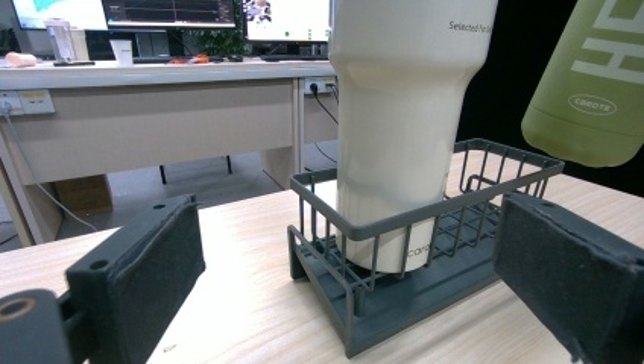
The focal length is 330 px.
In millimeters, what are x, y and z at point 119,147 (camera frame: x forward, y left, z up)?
(1332, 819, 136)

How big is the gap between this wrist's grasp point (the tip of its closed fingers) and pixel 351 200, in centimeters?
11.6

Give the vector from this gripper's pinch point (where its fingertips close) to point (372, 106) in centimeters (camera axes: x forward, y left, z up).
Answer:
(8.1, -2.0, 5.0)

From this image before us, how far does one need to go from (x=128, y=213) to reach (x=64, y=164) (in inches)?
19.20

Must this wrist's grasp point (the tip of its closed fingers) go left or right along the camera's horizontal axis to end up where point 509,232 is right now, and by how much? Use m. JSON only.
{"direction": "right", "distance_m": 0.040}

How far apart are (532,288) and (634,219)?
497 millimetres

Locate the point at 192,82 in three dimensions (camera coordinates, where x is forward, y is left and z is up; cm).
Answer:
(136.9, 53.5, 41.2)

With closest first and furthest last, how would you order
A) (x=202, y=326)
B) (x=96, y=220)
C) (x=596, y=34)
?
(x=596, y=34) → (x=202, y=326) → (x=96, y=220)

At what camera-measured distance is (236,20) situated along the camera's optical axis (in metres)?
1.754

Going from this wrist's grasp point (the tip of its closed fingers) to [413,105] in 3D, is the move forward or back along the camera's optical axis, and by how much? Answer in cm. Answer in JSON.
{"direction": "forward", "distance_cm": 7.4}

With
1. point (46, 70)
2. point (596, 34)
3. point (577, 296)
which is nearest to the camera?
point (577, 296)

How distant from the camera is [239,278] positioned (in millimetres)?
298

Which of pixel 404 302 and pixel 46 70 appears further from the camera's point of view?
pixel 46 70

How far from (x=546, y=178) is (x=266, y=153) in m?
1.962

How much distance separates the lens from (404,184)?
207 millimetres

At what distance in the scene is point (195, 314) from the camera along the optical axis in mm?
256

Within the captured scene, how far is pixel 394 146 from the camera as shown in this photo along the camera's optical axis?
0.198 meters

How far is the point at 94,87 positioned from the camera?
3.982 feet

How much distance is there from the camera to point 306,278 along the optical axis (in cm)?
30.2

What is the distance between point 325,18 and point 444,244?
1850 mm

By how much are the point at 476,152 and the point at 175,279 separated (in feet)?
2.305

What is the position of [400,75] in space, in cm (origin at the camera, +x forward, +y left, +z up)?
(17.6, -4.3, 5.7)

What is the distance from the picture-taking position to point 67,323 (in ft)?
0.178

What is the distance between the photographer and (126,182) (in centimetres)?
204.5

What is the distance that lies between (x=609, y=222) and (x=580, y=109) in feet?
1.043

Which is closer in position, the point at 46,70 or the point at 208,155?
the point at 46,70

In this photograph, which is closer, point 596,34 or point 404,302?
point 596,34
